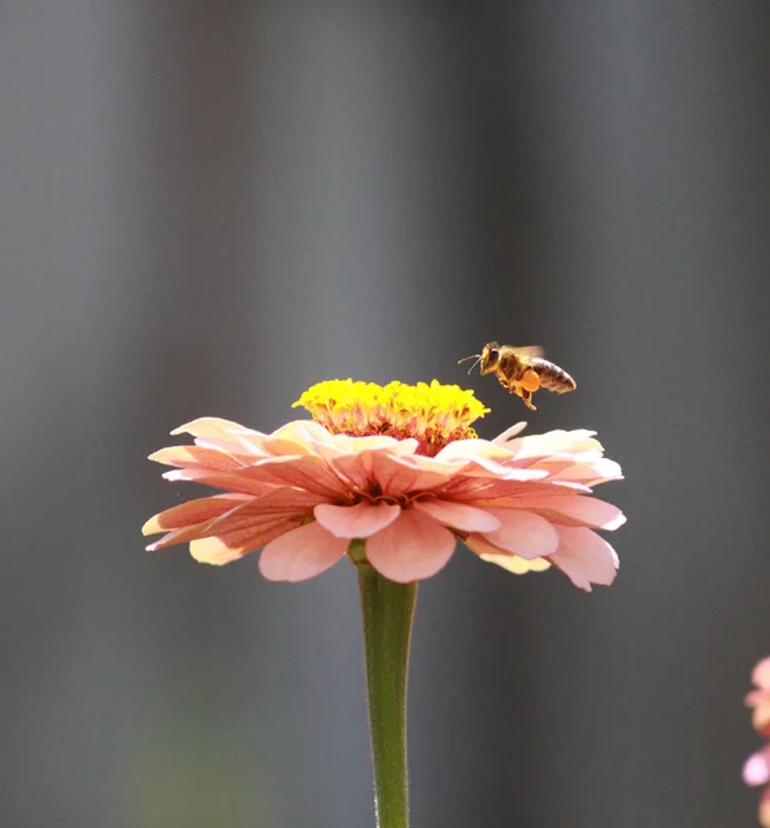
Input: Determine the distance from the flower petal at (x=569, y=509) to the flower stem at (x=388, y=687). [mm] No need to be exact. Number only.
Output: 30
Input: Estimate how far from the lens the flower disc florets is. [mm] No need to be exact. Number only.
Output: 205
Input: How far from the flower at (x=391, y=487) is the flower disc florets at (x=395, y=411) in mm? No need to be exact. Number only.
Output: 22
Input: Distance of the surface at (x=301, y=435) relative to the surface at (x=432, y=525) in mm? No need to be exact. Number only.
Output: 18
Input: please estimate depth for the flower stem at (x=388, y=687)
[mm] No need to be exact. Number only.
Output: 187
